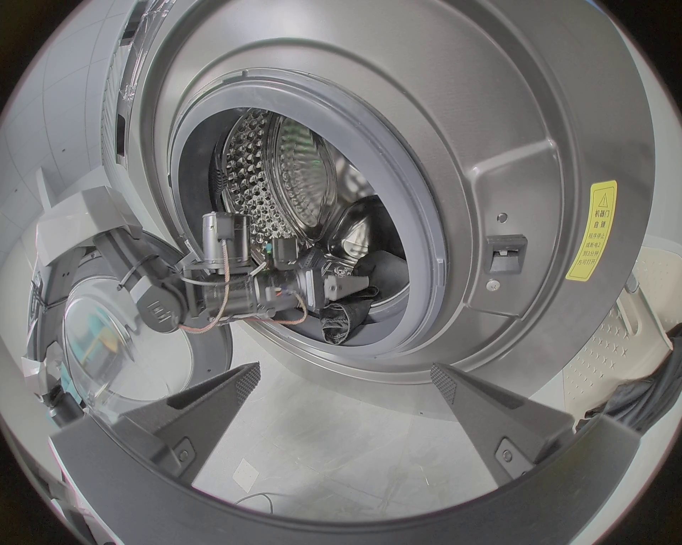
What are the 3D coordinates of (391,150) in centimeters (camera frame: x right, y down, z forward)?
(2.2, -5.3, 7.1)

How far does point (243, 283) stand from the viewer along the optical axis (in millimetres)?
184

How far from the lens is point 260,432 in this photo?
441 millimetres

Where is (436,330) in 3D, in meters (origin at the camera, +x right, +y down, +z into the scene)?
(0.077, 0.048, 0.137)

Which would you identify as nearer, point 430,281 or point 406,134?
point 406,134

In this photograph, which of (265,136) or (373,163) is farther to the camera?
(265,136)

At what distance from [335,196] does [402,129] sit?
373mm

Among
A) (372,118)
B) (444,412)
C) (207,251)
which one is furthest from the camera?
(444,412)

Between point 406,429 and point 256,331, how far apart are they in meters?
0.421

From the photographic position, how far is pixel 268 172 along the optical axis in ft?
1.432

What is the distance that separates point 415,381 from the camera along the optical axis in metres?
0.210

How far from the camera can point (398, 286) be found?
345 mm

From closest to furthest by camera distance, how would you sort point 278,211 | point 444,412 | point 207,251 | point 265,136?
point 207,251 → point 444,412 → point 265,136 → point 278,211

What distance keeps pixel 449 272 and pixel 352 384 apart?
32.8cm

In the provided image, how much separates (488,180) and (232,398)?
15.1 centimetres

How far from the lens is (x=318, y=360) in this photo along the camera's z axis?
316 millimetres

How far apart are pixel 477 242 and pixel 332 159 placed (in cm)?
35.6

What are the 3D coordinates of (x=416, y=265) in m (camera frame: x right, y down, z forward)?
(0.045, -0.004, 0.106)

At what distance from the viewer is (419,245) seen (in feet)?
0.313

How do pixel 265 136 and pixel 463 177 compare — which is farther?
pixel 265 136

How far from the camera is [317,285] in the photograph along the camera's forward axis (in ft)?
0.699

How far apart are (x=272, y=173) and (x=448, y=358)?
0.538 m

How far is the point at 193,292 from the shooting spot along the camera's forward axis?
164mm
